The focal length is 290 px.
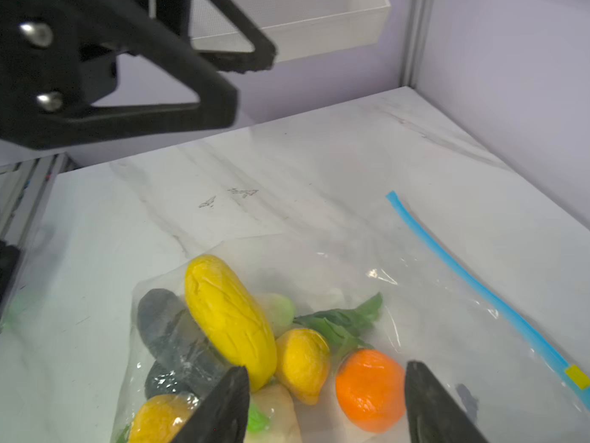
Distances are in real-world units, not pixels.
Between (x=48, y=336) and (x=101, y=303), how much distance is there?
0.054 meters

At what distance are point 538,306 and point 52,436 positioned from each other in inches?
19.23

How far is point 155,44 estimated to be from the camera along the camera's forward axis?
0.336 ft

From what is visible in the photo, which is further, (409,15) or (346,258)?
(409,15)

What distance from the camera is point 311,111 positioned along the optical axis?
58.9cm

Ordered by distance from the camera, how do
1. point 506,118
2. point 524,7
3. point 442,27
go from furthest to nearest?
1. point 442,27
2. point 506,118
3. point 524,7

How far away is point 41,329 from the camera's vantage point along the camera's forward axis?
1.157ft

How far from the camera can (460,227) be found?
14.31 inches

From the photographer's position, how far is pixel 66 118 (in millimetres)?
114

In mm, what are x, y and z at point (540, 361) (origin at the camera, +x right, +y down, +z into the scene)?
(240, 127, 256)

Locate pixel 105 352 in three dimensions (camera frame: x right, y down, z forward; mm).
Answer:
(-194, 127, 324)

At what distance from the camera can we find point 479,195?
1.294ft

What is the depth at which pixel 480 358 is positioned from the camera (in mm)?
266

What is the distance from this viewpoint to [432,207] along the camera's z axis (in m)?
0.392

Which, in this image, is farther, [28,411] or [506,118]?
[506,118]

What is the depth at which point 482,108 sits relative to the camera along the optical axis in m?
0.483

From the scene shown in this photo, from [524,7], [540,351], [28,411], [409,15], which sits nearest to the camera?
[540,351]

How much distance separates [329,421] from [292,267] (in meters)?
0.157

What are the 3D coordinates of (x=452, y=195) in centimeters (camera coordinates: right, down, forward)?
(23.5, -3.6, 40.1)

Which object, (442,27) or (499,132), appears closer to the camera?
(499,132)

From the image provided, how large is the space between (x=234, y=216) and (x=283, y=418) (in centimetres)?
26.9

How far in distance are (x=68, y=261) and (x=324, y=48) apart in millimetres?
453
